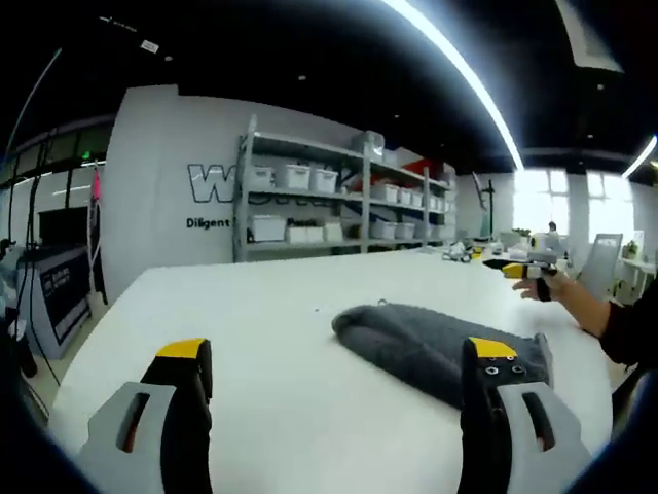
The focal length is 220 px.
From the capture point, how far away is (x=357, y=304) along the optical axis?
490mm

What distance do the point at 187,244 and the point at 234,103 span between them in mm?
1884

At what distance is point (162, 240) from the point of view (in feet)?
6.147

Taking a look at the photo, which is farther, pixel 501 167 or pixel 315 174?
pixel 501 167

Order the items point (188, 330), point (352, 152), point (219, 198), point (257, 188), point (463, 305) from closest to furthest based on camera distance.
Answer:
point (188, 330) → point (463, 305) → point (257, 188) → point (219, 198) → point (352, 152)

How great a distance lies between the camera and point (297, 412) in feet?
0.558

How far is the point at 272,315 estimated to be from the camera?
40.9 cm

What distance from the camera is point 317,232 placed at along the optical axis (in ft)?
8.881

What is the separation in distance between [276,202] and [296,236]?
1.878ft

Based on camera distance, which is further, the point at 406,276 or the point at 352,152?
the point at 352,152

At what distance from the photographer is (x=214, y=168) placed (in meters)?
2.190

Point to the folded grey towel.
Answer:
(432, 345)

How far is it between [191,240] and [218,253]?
0.369 m

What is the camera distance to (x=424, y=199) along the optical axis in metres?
3.588

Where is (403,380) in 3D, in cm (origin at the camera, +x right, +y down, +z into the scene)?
(8.6, 16.2, 21.9)

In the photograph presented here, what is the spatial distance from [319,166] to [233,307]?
9.420 ft

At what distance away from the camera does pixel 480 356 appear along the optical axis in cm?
7.2

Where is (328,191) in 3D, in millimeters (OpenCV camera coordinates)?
(-47, -615, 2405)
